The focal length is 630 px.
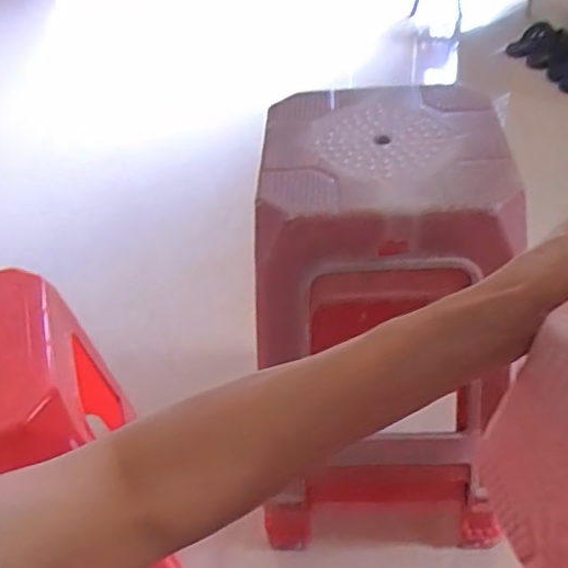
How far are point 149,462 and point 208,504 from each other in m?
0.04

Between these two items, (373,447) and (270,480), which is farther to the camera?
(373,447)

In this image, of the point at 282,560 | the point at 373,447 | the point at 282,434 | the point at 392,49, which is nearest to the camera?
the point at 282,434

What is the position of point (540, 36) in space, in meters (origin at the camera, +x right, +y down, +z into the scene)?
(0.903, -0.870, 2.220)

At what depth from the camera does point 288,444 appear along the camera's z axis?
0.33 meters

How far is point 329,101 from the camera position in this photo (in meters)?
0.79

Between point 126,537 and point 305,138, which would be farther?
point 305,138

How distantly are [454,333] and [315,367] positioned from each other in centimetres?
7.4

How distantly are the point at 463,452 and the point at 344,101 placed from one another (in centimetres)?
47.9

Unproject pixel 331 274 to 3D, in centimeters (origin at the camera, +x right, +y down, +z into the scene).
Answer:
(5.0, -1.0, 66.2)

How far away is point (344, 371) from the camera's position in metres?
0.33

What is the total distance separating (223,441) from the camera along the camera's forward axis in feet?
1.05

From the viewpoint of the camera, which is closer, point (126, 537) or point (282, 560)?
point (126, 537)

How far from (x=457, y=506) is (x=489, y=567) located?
0.509ft

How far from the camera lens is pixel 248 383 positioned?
33.1 cm

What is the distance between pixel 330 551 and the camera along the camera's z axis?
3.229 ft

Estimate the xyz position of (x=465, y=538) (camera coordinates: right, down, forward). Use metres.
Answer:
(0.286, 0.402, 0.967)

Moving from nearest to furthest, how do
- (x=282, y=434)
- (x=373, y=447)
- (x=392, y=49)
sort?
(x=282, y=434) → (x=373, y=447) → (x=392, y=49)

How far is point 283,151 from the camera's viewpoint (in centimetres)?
71.9

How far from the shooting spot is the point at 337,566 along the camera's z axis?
37.81 inches

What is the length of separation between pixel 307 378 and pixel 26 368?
1.579 ft

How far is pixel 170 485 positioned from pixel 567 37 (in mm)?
2338

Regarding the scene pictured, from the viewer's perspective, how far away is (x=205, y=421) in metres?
0.32
